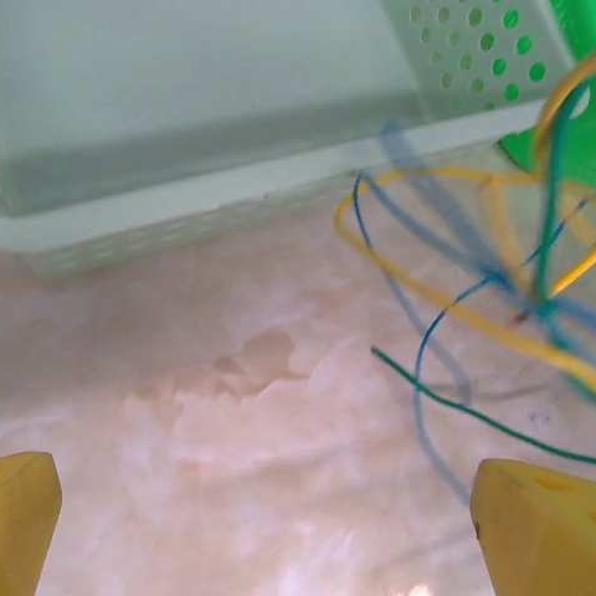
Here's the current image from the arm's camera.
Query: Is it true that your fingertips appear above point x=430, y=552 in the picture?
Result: yep
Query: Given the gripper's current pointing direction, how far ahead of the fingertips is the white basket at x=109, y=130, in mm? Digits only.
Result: 175
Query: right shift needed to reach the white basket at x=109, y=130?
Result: nope
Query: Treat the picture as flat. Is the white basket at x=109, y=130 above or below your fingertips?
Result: above
